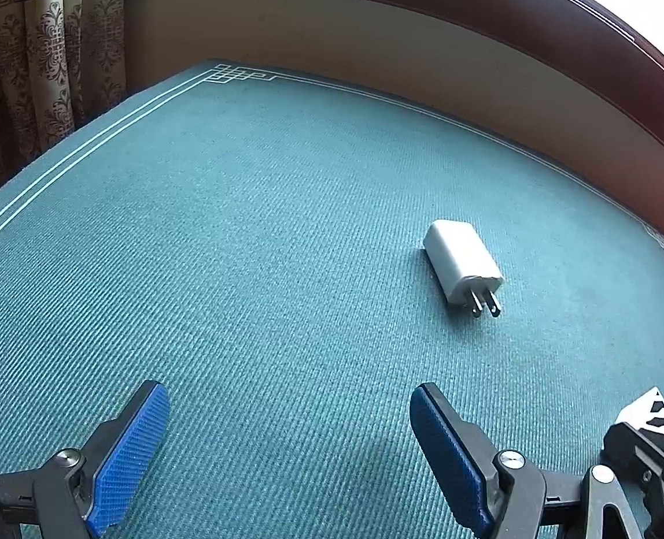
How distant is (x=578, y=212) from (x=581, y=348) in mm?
200

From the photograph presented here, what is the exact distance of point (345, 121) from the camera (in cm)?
31.0

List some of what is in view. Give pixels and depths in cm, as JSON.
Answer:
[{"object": "charger", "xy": [463, 260], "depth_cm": 16.8}]

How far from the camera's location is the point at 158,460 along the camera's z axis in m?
0.096

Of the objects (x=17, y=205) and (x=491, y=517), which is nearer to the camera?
(x=491, y=517)

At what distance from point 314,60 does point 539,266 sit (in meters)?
0.390

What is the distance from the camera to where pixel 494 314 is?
165 mm

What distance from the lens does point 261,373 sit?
0.129m

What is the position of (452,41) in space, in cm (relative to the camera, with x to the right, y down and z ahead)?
(16.5, -29.5, 37.4)

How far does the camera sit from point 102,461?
6.1 centimetres

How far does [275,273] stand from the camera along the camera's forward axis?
0.545ft

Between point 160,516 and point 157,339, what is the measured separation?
0.231 feet

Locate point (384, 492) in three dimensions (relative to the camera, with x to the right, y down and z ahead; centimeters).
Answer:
(2.1, 7.7, 10.6)

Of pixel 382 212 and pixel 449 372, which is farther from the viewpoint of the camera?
pixel 382 212

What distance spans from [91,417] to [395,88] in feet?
1.579

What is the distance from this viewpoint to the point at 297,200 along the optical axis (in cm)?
21.0

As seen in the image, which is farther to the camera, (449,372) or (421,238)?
(421,238)

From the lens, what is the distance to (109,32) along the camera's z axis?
0.399m
